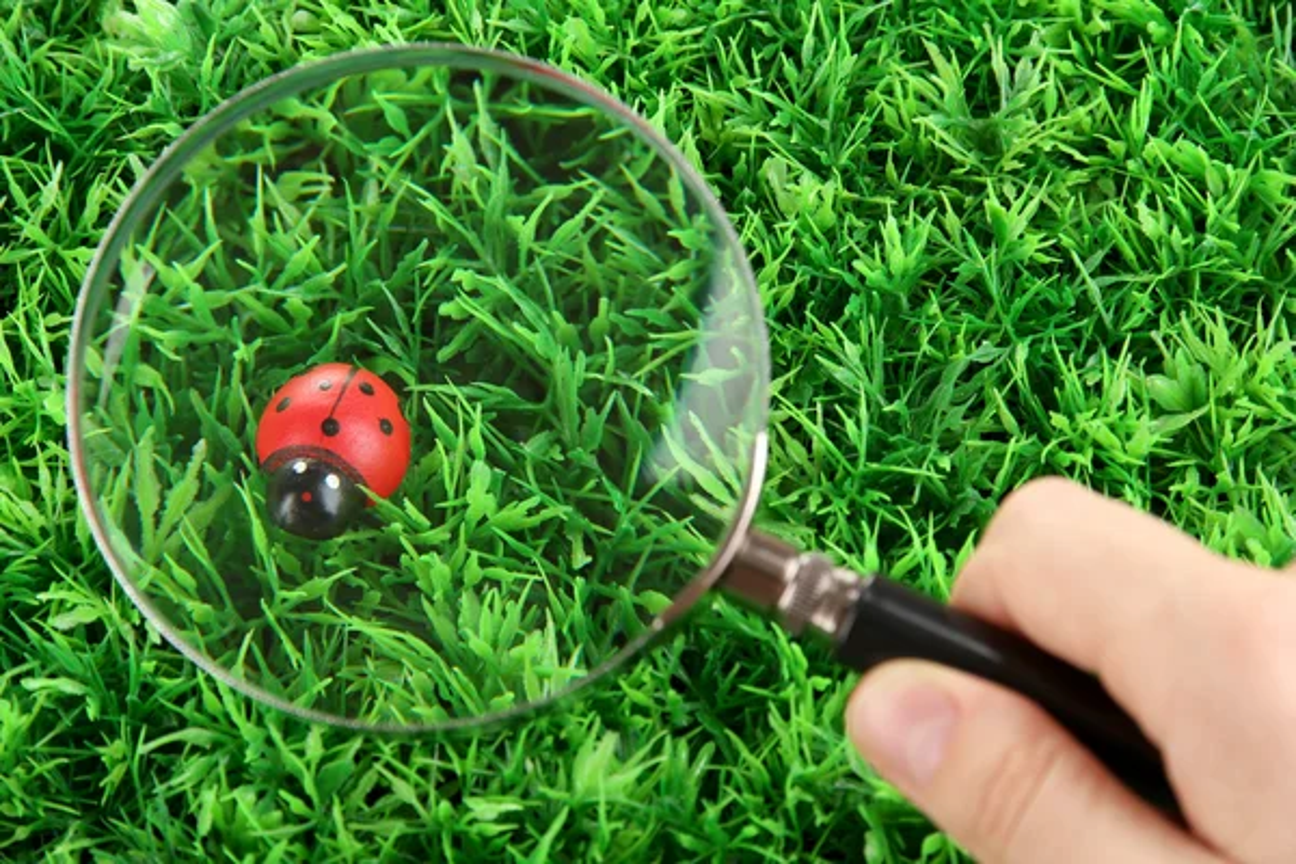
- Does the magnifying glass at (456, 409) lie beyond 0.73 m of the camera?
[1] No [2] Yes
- [1]
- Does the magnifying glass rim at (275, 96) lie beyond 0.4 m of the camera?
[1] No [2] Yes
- [1]
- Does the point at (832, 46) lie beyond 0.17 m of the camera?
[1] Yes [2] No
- [1]
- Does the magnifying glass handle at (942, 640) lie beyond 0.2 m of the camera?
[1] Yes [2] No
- [1]
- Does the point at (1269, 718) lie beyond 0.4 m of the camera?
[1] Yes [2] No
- [2]
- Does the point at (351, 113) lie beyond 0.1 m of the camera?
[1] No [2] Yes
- [2]
